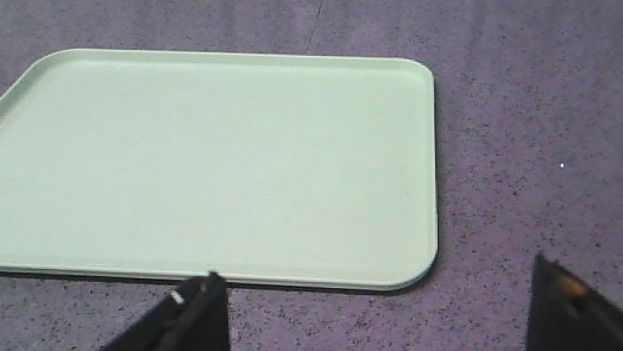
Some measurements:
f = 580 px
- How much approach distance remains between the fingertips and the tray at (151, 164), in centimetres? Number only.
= 32.4
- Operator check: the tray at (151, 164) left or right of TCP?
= left
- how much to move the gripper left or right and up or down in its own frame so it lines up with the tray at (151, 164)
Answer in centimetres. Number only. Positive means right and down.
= -16.9, 9.6
